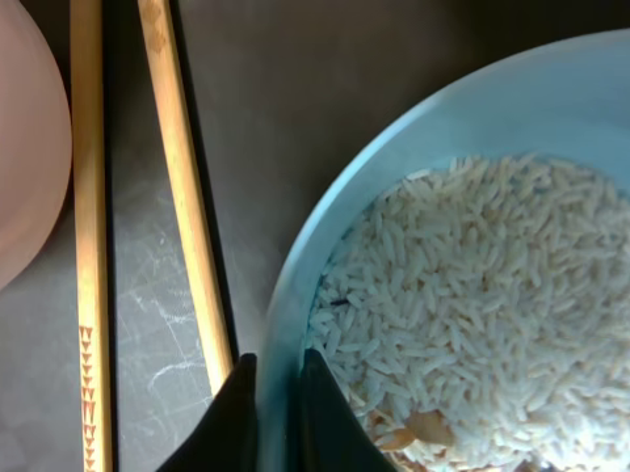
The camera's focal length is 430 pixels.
<question>How far away from the viewer does the point at (189, 395) sit? Round it.</question>
<answer>0.12 m</answer>
<question>what depth is the point at (412, 67) at
Round it.</question>
<answer>0.11 m</answer>
<question>How far from the camera would you say the point at (37, 337) is? Round it.</question>
<answer>0.12 m</answer>
<question>Less than 0.21 m between the lens and the point at (72, 445)?</question>
<answer>yep</answer>
<question>Kindly provide the distance between the point at (242, 300) and the point at (412, 67). Round it.</question>
<answer>0.08 m</answer>
<question>Estimate the distance from the camera to the point at (124, 278). Round it.</question>
<answer>0.12 m</answer>
<question>What's the depth of the point at (179, 359) in this frame? Round it.</question>
<answer>0.12 m</answer>
<question>what is distance of the point at (242, 300) to the camera
Round it.</question>
<answer>0.12 m</answer>
